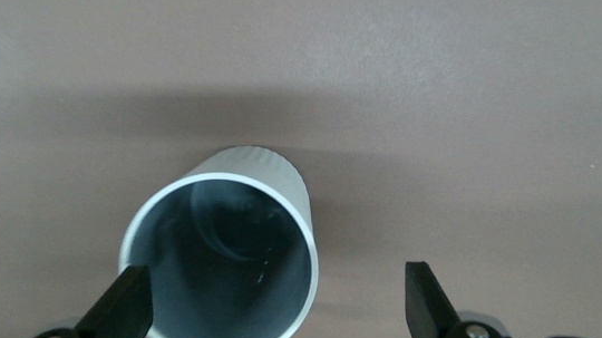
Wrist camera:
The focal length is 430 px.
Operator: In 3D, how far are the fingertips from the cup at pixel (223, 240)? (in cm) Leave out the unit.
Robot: 10.1
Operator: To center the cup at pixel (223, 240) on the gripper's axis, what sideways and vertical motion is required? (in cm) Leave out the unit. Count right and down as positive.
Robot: -3.8, 2.6
